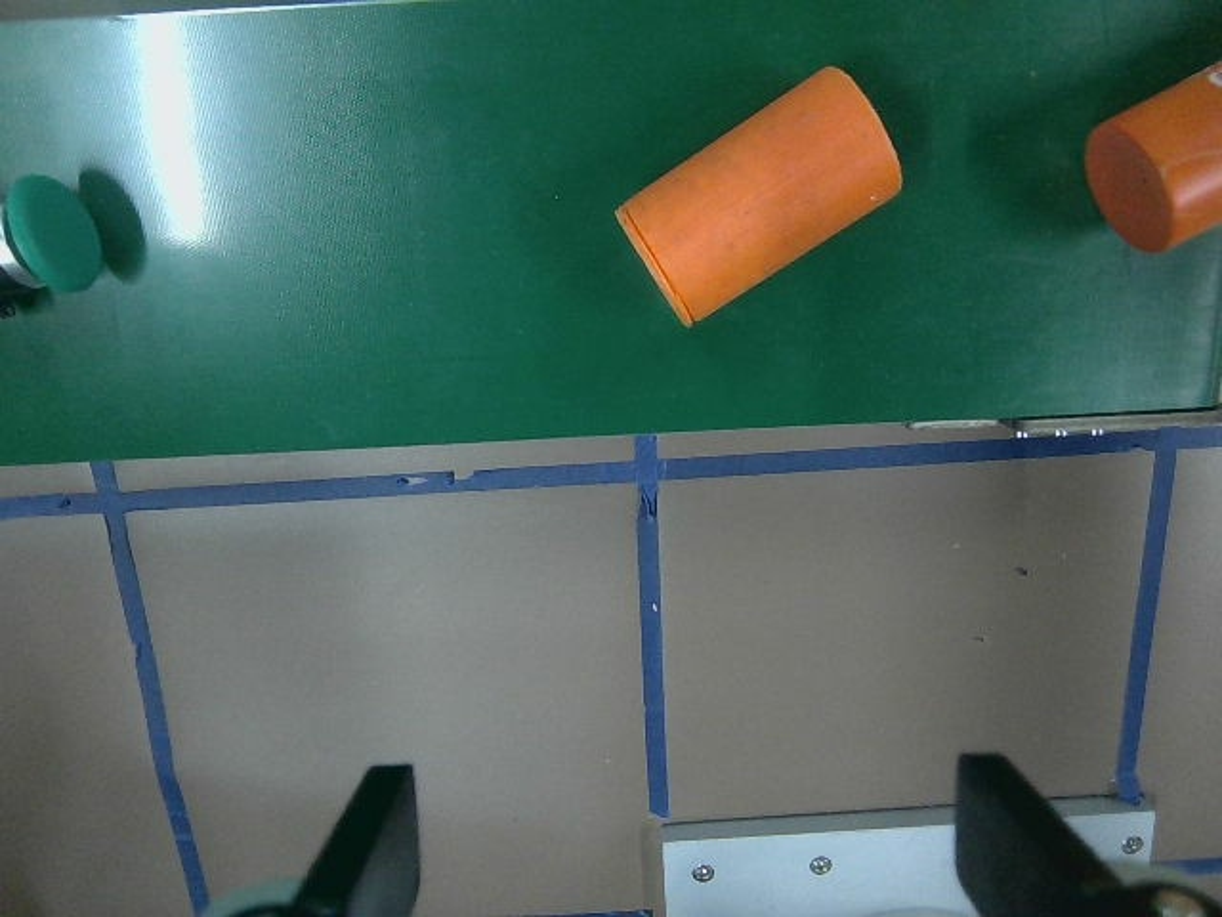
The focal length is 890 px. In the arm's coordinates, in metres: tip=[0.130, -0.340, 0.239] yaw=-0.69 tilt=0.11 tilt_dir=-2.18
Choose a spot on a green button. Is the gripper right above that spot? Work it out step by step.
Green button: pixel (48, 224)
Where the gripper would land: (636, 468)
Error right in the picture ≈ -0.191 m
Error up in the picture ≈ 0.108 m
Picture right, in the arm's axes = (cos(yaw), sin(yaw)) = (cos(-0.69), sin(-0.69)) = (0.771, -0.637)
Picture up, in the arm's axes = (-sin(yaw), cos(yaw)) = (0.637, 0.771)
Move = error right * picture right + error up * picture up = -0.191 * (0.771, -0.637) + 0.108 * (0.637, 0.771) = (-0.078, 0.205) m
Target = tip + move = (0.130, -0.340) + (-0.078, 0.205) = (0.052, -0.135) m
Length of the move = sqrt((-0.078)^2 + 0.205^2) = 0.219 m
Lined up (within 0.02 m)? 0.219 >= 0.02, so no
